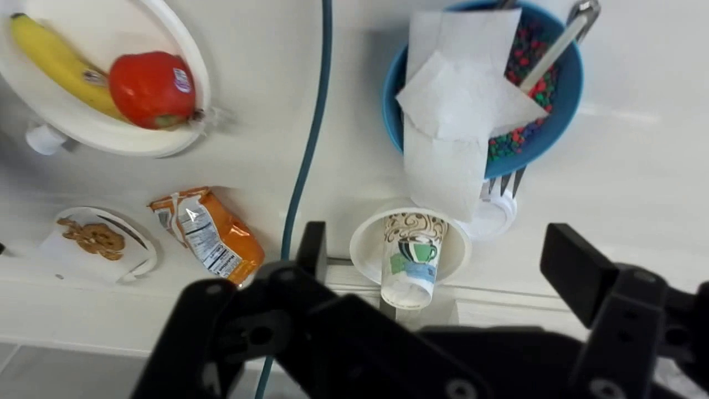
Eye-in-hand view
Question: Tell me: the fruit plate or the spot at pixel 378,256, which is nearer the camera?
Answer: the fruit plate

Question: Along the optical axis, what's the offset from the spot at pixel 242,39 to the orange bag at 221,239?
Answer: approximately 124 mm

Question: Range to the white bowl at 365,244?
Answer: approximately 566 mm

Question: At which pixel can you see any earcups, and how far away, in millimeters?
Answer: The camera can't see the earcups from here.

